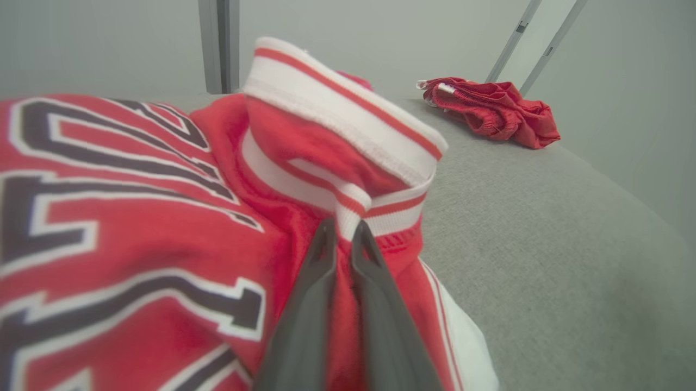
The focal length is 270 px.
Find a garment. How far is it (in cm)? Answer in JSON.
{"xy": [486, 105], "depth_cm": 32.3}
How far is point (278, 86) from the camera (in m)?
0.084
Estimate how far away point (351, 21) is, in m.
0.597
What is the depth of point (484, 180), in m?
0.254
